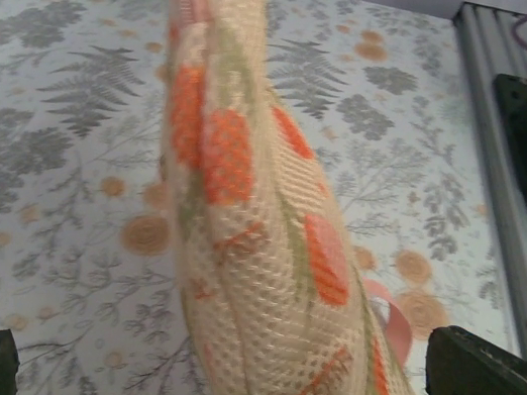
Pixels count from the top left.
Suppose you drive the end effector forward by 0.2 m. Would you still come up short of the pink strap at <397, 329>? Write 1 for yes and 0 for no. 0
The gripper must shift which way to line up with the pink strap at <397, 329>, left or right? The answer is right.
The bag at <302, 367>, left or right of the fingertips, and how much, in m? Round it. 0.02 m to the right, more or less.
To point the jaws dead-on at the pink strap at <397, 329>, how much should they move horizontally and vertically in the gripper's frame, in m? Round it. It's 0.12 m to the right and 0.13 m down in the gripper's frame.
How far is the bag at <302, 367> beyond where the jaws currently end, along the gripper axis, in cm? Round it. Approximately 1 cm.
